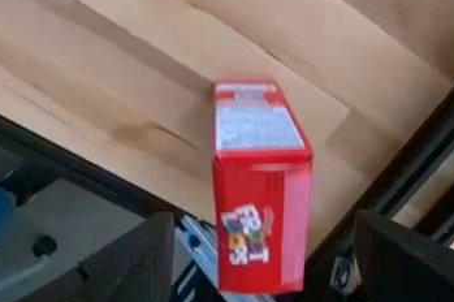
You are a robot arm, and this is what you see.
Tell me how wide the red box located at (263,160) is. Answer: about 4.2 centimeters
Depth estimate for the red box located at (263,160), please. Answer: about 17.5 centimeters
